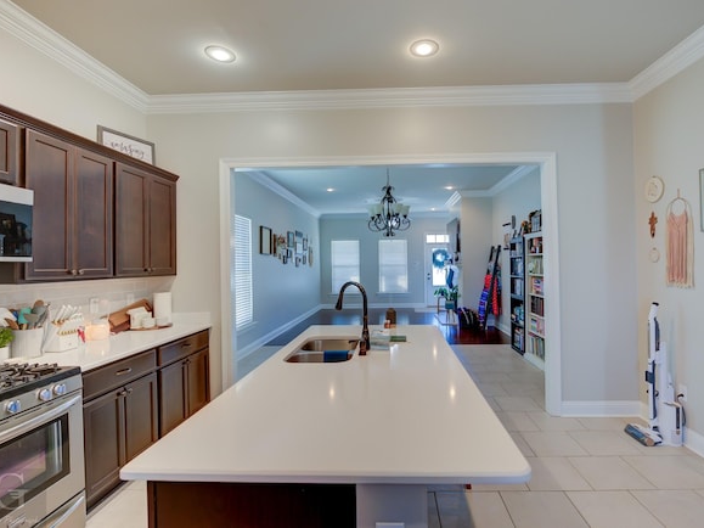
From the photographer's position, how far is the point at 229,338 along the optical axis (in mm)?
3345

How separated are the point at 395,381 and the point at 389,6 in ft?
7.07

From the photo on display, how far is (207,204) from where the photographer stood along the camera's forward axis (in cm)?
338

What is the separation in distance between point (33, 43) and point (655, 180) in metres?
4.65

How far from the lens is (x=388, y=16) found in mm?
2243

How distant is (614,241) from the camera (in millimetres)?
3118

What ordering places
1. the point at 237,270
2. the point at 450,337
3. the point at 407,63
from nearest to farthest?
the point at 407,63 < the point at 237,270 < the point at 450,337

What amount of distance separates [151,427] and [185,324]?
1.00 metres

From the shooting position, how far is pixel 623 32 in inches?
93.3

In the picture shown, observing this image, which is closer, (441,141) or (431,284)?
(441,141)

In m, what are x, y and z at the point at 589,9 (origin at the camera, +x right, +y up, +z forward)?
(1.46, 1.57, 2.15)

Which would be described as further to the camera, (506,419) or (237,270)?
(237,270)

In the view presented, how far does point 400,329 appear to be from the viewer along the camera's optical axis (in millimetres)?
2816

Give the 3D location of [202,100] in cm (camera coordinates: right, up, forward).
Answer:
(-136, 149, 333)

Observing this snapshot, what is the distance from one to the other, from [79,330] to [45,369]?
751 mm

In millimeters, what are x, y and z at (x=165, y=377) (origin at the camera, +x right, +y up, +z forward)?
(-1345, -826, 2662)

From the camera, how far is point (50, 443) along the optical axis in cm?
176

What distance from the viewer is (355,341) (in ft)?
8.30

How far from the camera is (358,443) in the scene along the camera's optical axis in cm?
107

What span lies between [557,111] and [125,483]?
4.44 m

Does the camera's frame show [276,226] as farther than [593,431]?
Yes

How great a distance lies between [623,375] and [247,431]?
340 cm

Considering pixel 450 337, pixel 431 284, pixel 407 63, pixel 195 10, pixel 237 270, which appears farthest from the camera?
pixel 431 284
